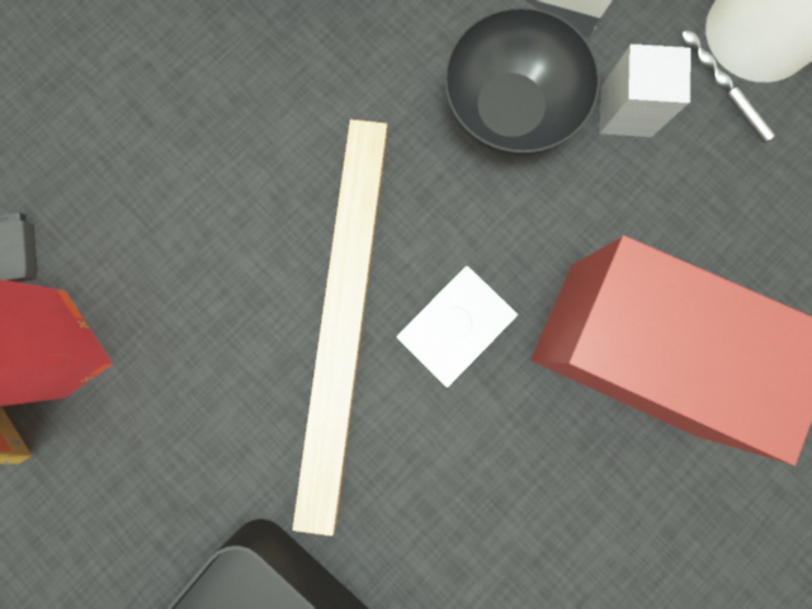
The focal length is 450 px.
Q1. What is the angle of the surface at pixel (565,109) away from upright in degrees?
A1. 51 degrees.

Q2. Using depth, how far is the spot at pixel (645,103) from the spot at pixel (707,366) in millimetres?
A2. 155 millimeters.

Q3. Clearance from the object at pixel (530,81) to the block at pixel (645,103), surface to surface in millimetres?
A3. 13 millimeters.

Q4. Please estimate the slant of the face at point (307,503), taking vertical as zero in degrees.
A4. 90 degrees.

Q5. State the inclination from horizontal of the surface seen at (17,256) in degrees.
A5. 1 degree.

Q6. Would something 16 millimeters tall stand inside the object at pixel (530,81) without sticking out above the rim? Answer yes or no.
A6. Yes.

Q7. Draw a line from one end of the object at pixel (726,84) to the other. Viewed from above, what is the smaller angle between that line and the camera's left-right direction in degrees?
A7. 57 degrees.

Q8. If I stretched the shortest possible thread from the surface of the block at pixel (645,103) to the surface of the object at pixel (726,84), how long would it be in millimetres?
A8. 36 millimeters.

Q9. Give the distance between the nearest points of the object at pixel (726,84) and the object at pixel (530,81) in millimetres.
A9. 81 millimeters.

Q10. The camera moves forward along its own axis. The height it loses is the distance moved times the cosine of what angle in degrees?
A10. 6 degrees.

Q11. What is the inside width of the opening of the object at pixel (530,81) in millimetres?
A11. 91 millimeters.

